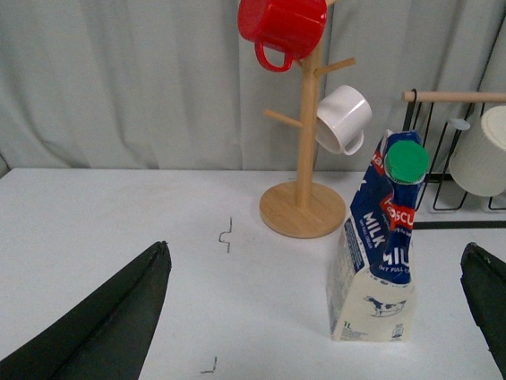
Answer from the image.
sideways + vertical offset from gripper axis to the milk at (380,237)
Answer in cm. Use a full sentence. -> To line the gripper up with the milk at (380,237) in its own frame, it should move 7.4 centimeters right and 12.0 centimeters down.
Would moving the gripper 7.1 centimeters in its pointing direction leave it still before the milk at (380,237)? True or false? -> true
